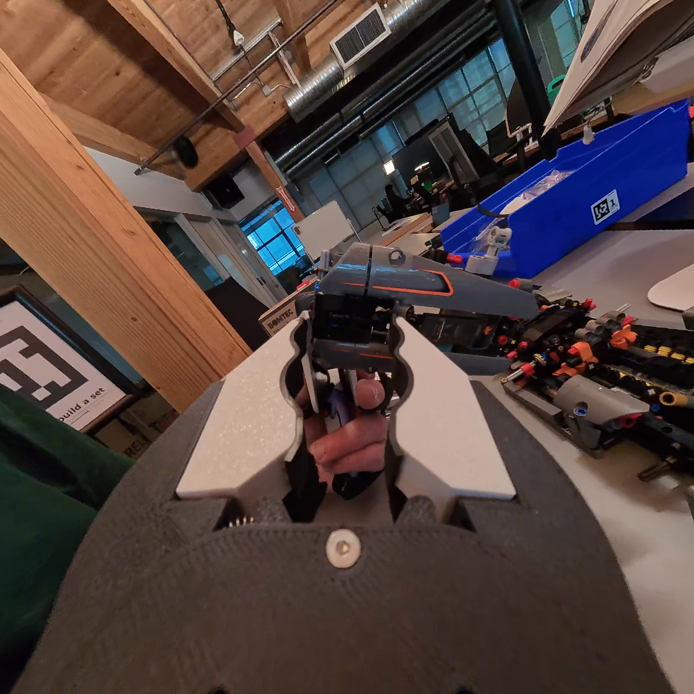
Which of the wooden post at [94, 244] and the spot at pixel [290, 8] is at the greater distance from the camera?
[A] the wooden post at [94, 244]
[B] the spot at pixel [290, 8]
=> [B]
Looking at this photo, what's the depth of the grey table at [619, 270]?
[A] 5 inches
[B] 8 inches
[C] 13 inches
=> [C]
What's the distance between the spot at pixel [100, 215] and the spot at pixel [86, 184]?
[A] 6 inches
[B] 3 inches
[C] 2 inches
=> [B]
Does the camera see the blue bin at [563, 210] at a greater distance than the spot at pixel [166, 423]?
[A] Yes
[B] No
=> [B]
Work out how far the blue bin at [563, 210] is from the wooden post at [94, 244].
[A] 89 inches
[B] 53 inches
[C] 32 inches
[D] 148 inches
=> [C]
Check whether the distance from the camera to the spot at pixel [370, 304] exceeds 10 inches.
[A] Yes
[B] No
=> [B]
